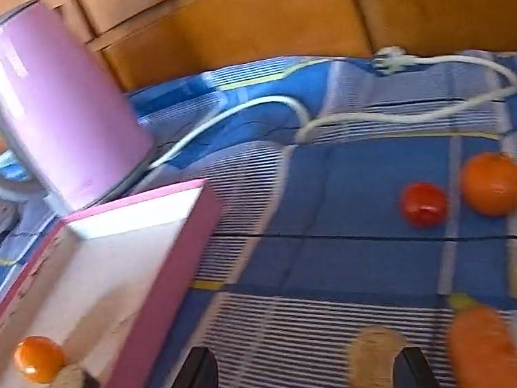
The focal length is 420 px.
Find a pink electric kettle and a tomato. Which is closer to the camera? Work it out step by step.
Pink electric kettle: pixel (39, 106), depth ≈ 34.6 cm
Tomato: pixel (424, 203), depth ≈ 24.1 cm
Compare the depths: 24.1 < 34.6
Closer to the camera: tomato
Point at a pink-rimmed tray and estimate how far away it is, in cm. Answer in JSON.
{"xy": [177, 258], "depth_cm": 26.3}
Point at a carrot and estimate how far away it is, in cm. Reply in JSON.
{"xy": [493, 375], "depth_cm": 14.6}
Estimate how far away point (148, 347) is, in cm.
22.4
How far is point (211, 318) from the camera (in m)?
0.248
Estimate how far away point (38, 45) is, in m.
0.326
